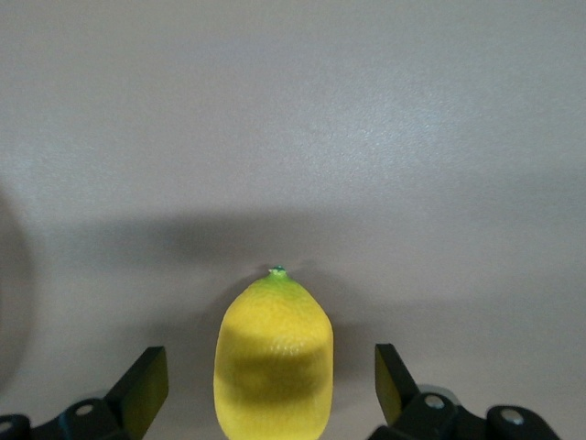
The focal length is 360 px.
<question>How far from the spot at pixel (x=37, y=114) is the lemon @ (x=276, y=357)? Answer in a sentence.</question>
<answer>Measured in 3D, the distance from the lemon @ (x=276, y=357) to the spot at pixel (x=37, y=114) is 7.4 inches.</answer>
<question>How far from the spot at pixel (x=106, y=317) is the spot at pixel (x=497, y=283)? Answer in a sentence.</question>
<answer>Taking depth into account, the spot at pixel (x=497, y=283) and the spot at pixel (x=106, y=317) are 9.1 inches apart.</answer>
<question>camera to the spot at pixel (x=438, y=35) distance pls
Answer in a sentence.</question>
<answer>In camera coordinates, the spot at pixel (x=438, y=35) has a depth of 7.5 inches.</answer>
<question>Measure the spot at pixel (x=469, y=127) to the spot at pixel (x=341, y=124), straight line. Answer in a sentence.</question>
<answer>Measured in 3D, the distance from the spot at pixel (x=469, y=127) to the spot at pixel (x=341, y=124) is 2.8 inches.</answer>
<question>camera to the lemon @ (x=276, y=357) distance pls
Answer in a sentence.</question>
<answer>The image puts the lemon @ (x=276, y=357) at a depth of 6.1 inches.</answer>
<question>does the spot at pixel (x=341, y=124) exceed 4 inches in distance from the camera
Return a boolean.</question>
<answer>True</answer>
